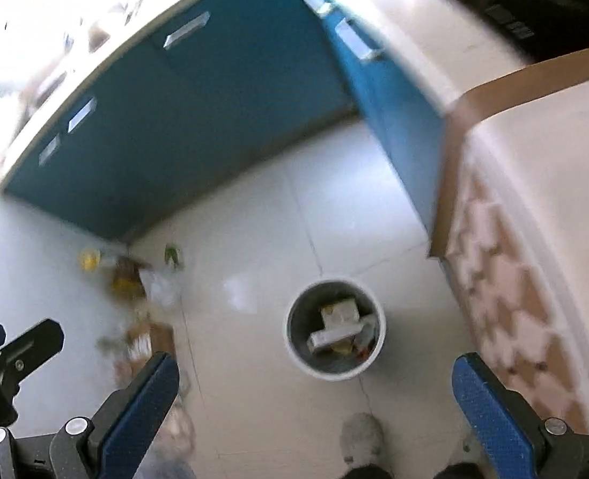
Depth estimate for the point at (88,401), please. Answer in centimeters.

About 91.7 cm

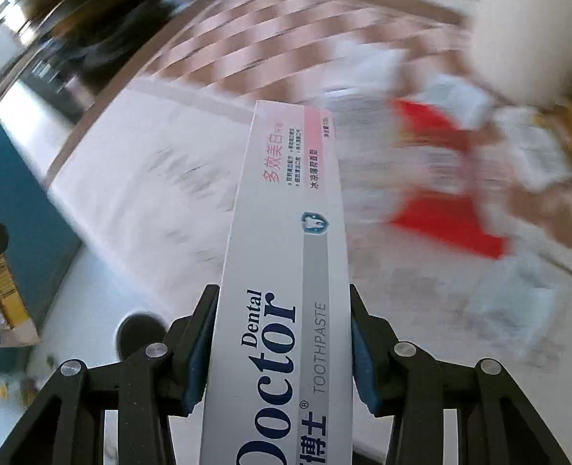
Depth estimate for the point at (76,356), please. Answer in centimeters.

About 108.2 cm

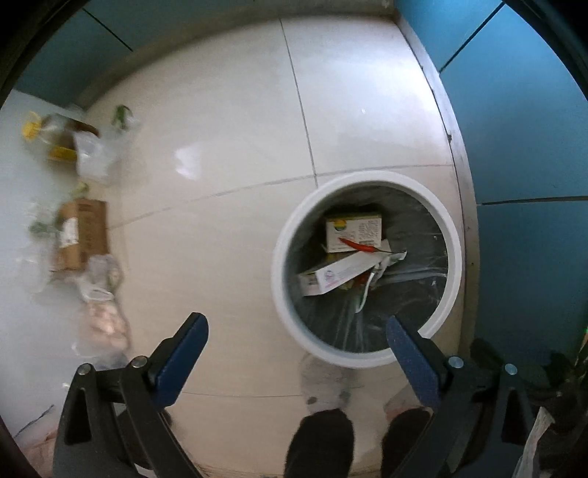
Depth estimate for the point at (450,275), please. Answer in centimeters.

About 24.9 cm

